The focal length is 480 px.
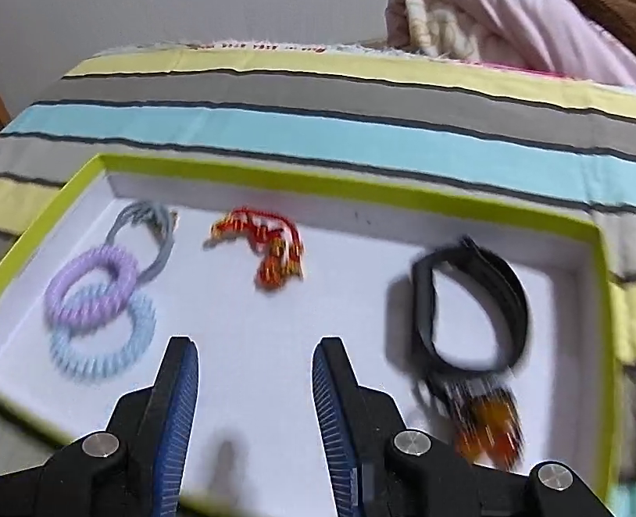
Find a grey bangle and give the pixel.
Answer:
[146,228]

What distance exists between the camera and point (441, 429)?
177 millimetres

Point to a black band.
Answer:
(469, 309)

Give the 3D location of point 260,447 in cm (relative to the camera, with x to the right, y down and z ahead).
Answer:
(-2.1, 7.4, 17.8)

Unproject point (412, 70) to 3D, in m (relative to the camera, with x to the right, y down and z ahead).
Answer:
(0.078, -0.145, 0.353)

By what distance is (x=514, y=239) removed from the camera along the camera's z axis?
0.710ft

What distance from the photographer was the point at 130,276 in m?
0.223

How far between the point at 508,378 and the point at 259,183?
153 millimetres

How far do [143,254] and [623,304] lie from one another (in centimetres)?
25.4

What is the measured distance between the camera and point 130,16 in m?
1.100

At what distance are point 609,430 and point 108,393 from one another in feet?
0.669

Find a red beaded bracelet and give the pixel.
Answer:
[262, 247]

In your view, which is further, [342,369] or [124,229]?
[124,229]

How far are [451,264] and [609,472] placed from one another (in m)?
0.117

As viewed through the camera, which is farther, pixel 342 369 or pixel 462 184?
pixel 462 184

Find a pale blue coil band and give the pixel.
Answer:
[98, 348]

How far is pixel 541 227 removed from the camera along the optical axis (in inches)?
8.19

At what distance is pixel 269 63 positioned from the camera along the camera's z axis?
38.2 centimetres

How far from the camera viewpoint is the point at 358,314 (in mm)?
215

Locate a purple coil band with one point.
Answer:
[91, 290]

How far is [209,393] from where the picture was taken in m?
0.194

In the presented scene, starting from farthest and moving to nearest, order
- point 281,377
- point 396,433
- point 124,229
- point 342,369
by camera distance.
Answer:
point 124,229 → point 281,377 → point 342,369 → point 396,433
